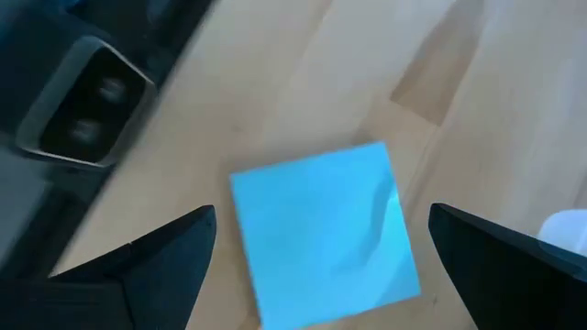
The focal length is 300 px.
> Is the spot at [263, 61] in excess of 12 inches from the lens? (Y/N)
N
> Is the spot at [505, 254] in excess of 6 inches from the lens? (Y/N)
N
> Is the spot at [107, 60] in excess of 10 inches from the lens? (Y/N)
N
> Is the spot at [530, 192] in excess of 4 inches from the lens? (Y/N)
Y
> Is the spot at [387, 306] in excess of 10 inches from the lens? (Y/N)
N
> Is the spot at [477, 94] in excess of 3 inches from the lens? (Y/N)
Y
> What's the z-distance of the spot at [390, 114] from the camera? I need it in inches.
It's about 6 inches away.
